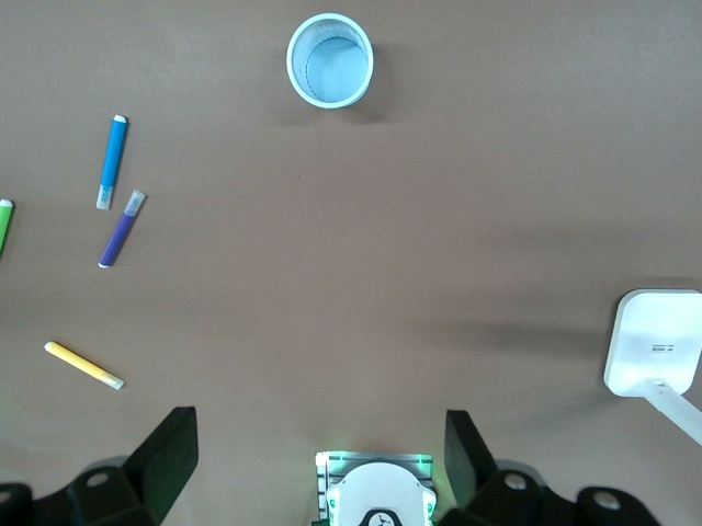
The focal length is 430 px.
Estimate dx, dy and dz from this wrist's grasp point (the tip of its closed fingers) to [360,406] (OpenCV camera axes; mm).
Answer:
(21, 168, 521)

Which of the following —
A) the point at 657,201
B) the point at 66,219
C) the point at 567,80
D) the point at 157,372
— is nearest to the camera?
the point at 567,80

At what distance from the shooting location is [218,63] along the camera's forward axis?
0.534m

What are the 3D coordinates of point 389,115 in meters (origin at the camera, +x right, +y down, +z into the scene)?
(0.046, -0.191, 0.542)

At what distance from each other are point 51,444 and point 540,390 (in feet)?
2.770

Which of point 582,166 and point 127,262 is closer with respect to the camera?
point 582,166

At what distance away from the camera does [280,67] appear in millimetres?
531

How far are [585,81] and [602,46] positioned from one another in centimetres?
4.1

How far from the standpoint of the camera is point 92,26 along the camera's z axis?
53.1 centimetres

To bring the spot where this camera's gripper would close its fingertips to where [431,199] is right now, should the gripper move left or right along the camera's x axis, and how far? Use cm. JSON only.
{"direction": "right", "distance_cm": 11.6}

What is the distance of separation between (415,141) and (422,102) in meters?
0.049

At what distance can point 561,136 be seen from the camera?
1.761 feet

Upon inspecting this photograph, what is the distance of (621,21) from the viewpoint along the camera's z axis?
49.3cm

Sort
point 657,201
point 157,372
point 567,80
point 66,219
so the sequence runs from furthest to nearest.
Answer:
point 157,372
point 66,219
point 657,201
point 567,80

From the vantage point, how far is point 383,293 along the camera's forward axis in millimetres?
620

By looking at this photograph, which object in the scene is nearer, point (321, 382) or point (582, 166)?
point (582, 166)

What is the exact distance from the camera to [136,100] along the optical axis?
554 millimetres

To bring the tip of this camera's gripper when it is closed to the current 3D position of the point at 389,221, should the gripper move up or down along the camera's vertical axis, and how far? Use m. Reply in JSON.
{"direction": "up", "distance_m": 0.119}

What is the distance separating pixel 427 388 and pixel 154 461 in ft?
1.946

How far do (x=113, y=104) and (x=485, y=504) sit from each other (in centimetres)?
63.7

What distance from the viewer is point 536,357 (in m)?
0.638

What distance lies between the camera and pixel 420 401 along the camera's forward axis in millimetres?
675

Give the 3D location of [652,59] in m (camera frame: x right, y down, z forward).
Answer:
(0.357, -0.246, 0.503)

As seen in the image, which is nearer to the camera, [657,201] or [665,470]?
[657,201]

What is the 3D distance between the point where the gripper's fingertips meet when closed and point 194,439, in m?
0.048

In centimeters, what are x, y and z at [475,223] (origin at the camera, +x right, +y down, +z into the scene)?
(16.6, -5.7, 57.9)

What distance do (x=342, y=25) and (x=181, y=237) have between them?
36.0 cm
